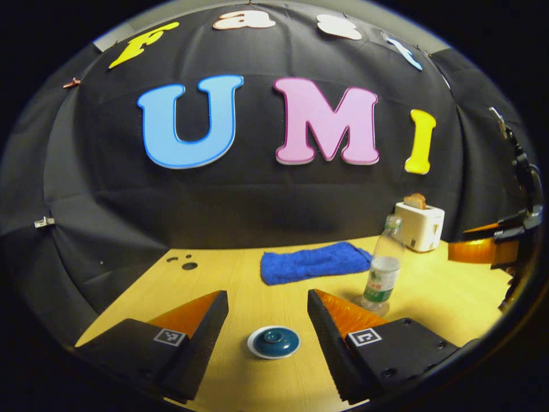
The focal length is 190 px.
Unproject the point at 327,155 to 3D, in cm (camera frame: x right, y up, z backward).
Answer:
(15.8, 17.2, -52.1)

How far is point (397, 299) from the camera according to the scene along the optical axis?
296mm

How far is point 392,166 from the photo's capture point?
1.816 ft

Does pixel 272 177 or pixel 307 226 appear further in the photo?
pixel 307 226

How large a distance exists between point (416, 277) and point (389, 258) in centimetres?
25.6

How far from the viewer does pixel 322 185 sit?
1.858 feet

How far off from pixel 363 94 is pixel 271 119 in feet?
1.070

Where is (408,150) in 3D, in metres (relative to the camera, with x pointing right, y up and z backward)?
(0.505, 0.240, -0.528)

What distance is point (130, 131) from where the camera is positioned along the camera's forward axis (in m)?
0.406

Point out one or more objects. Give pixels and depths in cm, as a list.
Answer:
- teacup (273,343): 19.2 cm

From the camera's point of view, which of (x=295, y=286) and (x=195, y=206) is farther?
(x=195, y=206)

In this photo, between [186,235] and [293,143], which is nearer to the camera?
[293,143]

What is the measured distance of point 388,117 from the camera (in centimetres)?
47.5

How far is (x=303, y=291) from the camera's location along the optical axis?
1.332 ft

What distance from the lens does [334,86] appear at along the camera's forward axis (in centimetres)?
42.9

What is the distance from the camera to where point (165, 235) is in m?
0.601

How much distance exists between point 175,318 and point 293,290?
382mm

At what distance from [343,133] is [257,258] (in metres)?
0.533
